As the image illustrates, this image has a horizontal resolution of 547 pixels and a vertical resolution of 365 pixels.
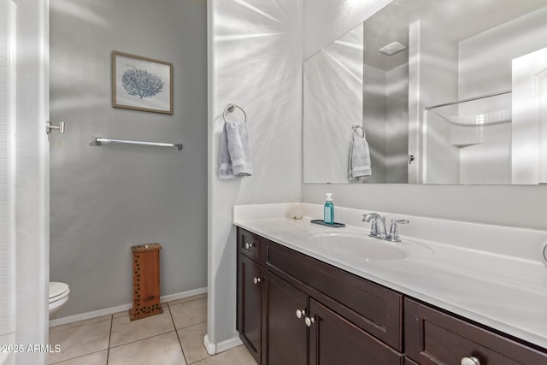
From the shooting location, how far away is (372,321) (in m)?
0.72

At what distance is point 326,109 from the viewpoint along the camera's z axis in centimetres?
174

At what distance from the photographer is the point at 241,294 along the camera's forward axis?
5.20ft

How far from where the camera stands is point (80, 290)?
196cm

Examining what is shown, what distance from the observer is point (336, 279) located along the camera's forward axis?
2.77ft

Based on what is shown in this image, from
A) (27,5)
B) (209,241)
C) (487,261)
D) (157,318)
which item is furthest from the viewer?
(157,318)

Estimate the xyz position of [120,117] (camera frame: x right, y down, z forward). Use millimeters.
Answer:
(-1277, -541, 2090)

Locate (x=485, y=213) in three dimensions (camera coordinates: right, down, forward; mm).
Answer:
(800, 116, 950)

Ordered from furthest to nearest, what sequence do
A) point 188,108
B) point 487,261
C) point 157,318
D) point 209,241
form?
point 188,108, point 157,318, point 209,241, point 487,261

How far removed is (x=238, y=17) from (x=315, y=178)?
1202 mm

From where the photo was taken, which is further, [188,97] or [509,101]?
[188,97]

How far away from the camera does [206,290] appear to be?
2465mm

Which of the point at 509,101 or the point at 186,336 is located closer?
the point at 509,101

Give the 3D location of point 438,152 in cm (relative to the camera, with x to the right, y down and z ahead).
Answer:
(73, -13, 110)

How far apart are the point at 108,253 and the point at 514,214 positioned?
8.30 ft

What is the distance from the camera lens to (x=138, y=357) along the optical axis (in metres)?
1.55

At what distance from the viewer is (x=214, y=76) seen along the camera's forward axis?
5.18 ft

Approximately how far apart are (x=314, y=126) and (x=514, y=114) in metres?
1.11

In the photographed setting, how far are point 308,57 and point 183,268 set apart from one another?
6.95 feet

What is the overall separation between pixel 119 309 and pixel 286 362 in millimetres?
1674

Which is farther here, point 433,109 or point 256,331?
point 256,331

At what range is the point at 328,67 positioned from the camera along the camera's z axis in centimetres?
172

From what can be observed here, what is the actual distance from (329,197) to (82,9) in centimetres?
235
